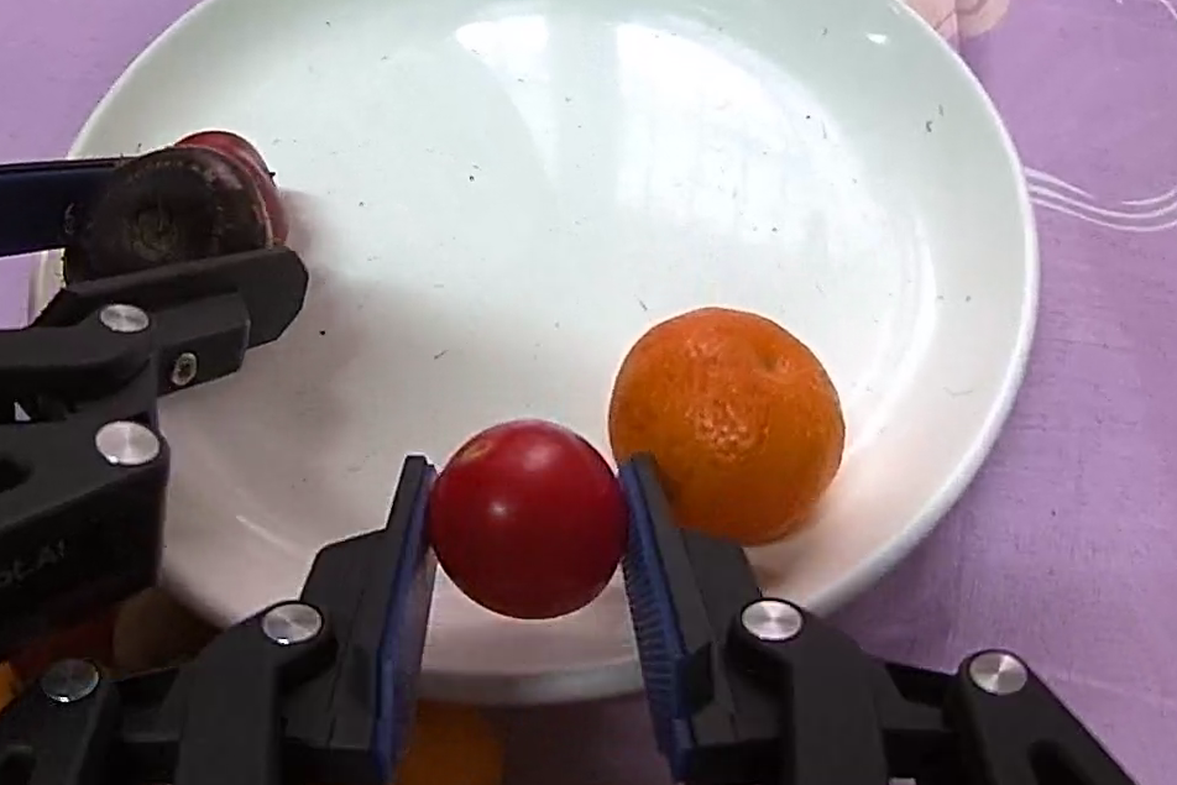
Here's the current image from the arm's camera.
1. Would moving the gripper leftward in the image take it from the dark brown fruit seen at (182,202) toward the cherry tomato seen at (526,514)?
no
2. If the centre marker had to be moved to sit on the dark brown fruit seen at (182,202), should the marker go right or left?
left
